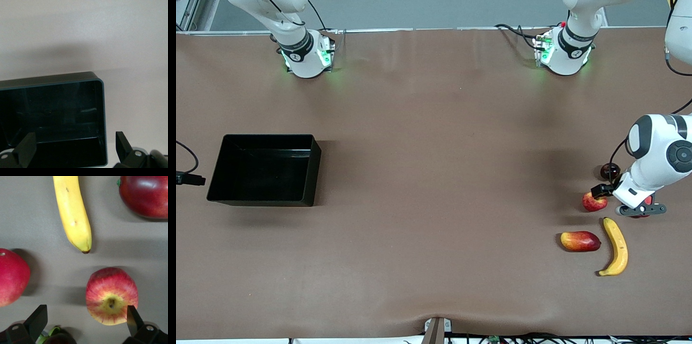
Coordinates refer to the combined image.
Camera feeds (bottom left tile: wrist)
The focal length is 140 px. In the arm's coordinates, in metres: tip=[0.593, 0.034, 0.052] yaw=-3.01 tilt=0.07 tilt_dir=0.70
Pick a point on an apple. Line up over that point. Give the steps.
Apple: pixel (112, 295)
Going straight down, the gripper lands at: (87, 312)
Offset right in the image ≈ 0.030 m
Offset up in the image ≈ 0.022 m
Image right, in the arm's axes = (cos(yaw), sin(yaw)) = (cos(-3.01), sin(-3.01)) = (-0.991, -0.131)
Image up, in the arm's axes = (-sin(yaw), cos(yaw)) = (0.131, -0.991)
Move = offset right × image right + offset up × image up = 0.030 × (-0.991, -0.131) + 0.022 × (0.131, -0.991) = (-0.027, -0.026) m
New position = tip + move = (0.593, 0.034) + (-0.027, -0.026) = (0.566, 0.008) m
Length of the move = √((-0.027)² + (-0.026)²) = 0.037 m
Lined up already (within 0.02 m)? 0.037 ≥ 0.02, so no
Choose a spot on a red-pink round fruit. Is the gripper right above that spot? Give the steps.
Red-pink round fruit: pixel (3, 277)
Going straight down, the gripper lands at: (87, 312)
Offset right in the image ≈ -0.099 m
Offset up in the image ≈ 0.044 m
Image right, in the arm's axes = (cos(yaw), sin(yaw)) = (cos(-3.01), sin(-3.01)) = (-0.991, -0.131)
Image up, in the arm's axes = (-sin(yaw), cos(yaw)) = (0.131, -0.991)
Move = offset right × image right + offset up × image up = -0.099 × (-0.991, -0.131) + 0.044 × (0.131, -0.991) = (0.104, -0.031) m
New position = tip + move = (0.593, 0.034) + (0.104, -0.031) = (0.697, 0.003) m
Length of the move = √(0.104² + (-0.031)²) = 0.109 m
Lined up (within 0.02 m)? 0.109 ≥ 0.02, so no
